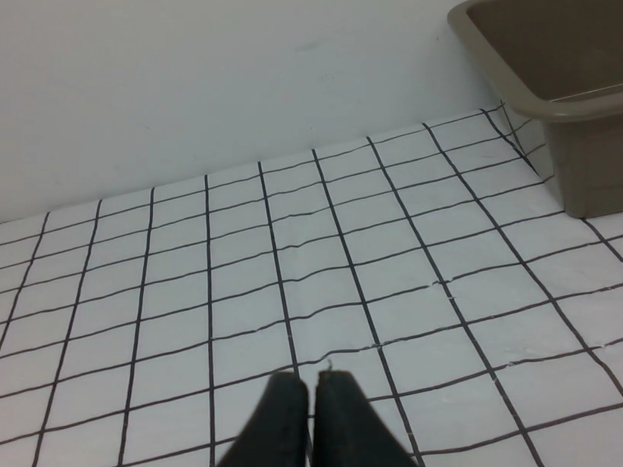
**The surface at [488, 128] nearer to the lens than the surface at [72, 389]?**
no

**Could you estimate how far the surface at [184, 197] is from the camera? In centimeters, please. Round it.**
~56 centimeters

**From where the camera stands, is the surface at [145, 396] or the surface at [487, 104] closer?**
the surface at [145, 396]

